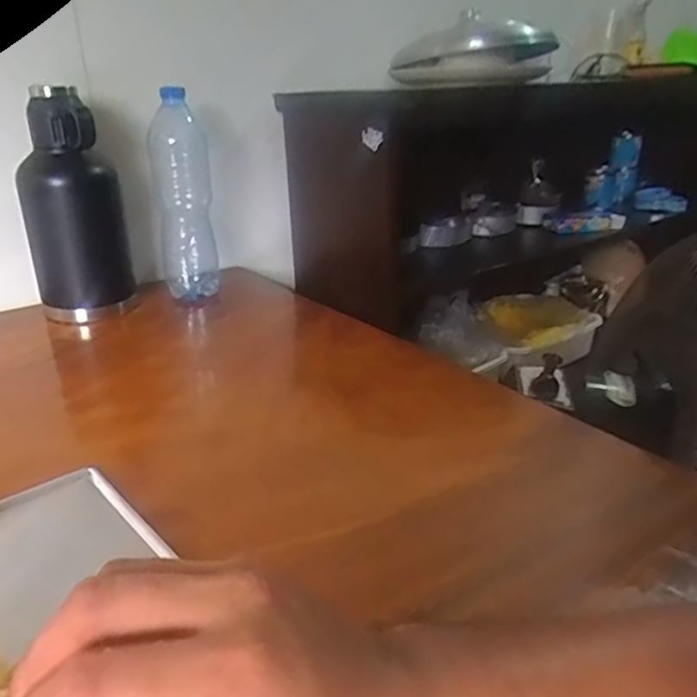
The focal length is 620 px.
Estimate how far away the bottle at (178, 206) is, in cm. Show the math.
Opposite edges: (169, 85), (195, 299)
Actual size ≈ 30.6 cm
Size in pixels = √((195 − 169)² + (299 − 85)²) = 216 px
Depth = focal length × actual size ÷ size in pixels = 620 × 30.6 ÷ 216 = 87.8 cm
